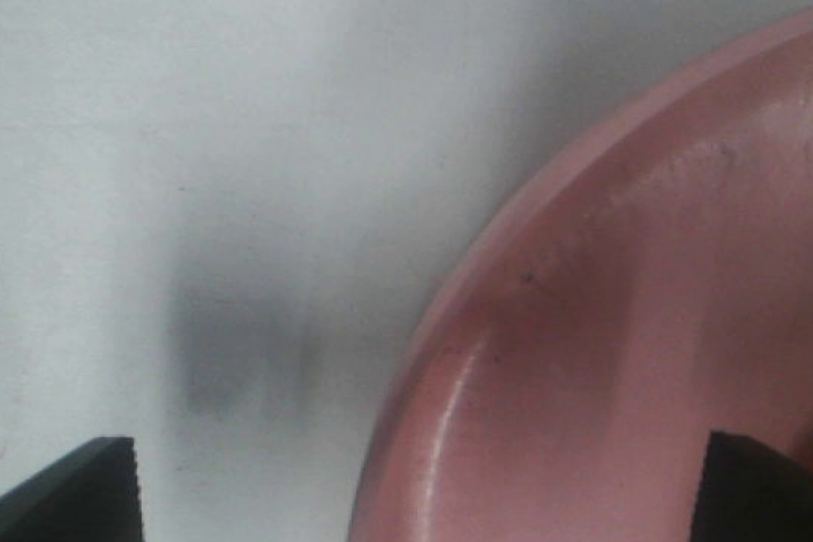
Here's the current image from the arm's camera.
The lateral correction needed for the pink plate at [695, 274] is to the right.
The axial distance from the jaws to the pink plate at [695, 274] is 36 millimetres.
